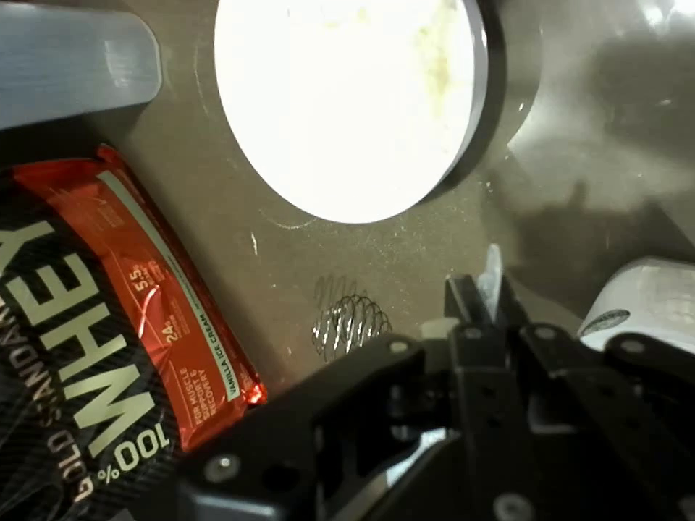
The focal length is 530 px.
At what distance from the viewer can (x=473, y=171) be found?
1.102 feet

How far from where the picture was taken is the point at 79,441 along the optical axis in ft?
1.324

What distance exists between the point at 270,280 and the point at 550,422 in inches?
15.02

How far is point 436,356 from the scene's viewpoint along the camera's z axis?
12.5 cm

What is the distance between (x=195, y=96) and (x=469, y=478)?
0.425 metres

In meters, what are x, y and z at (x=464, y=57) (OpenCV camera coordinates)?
(0.056, -0.097, 0.251)

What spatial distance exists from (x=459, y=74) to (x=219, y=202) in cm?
27.3

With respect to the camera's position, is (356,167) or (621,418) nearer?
(621,418)

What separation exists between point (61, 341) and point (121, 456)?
98mm

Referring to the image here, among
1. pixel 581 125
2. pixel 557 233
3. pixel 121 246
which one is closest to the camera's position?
pixel 581 125

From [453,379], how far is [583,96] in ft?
0.800

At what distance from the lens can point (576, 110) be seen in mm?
290

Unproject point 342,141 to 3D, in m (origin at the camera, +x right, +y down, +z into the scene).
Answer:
(-0.003, -0.071, 0.316)

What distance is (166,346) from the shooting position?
0.457 m

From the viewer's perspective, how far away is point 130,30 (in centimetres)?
43.1

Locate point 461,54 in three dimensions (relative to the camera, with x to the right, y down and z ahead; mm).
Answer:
(55, -99, 252)

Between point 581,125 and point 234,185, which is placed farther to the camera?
point 234,185

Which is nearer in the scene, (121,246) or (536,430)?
(536,430)

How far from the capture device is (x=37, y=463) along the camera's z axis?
0.385 meters

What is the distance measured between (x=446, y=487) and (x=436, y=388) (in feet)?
0.133

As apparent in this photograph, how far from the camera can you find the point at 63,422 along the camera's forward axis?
399 mm

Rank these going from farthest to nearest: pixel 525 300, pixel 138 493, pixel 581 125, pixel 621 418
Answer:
pixel 138 493 > pixel 525 300 > pixel 581 125 > pixel 621 418

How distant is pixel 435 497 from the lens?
0.080 m
